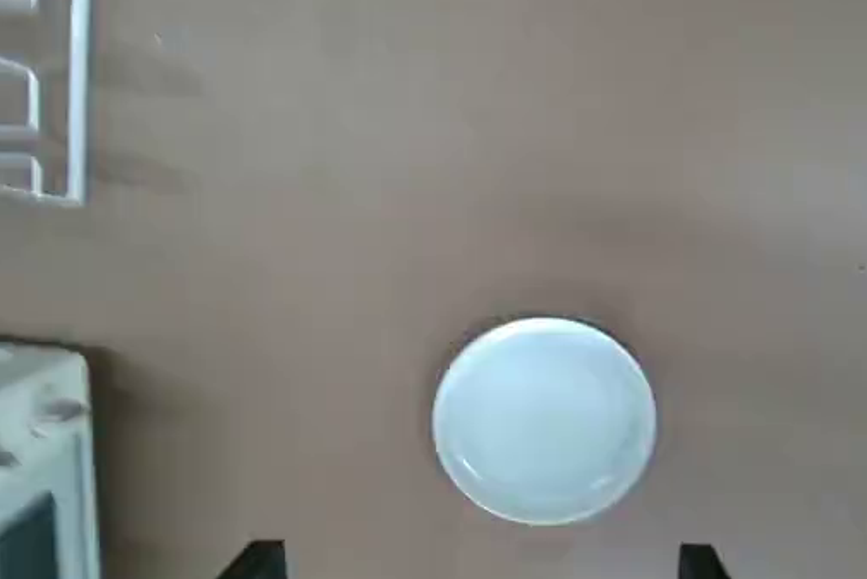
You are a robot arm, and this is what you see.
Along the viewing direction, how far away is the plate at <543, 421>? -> approximately 571 mm
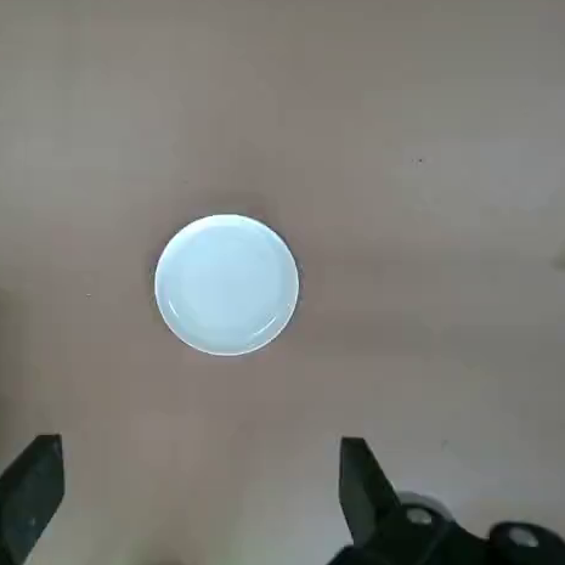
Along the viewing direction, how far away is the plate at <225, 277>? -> approximately 618 mm
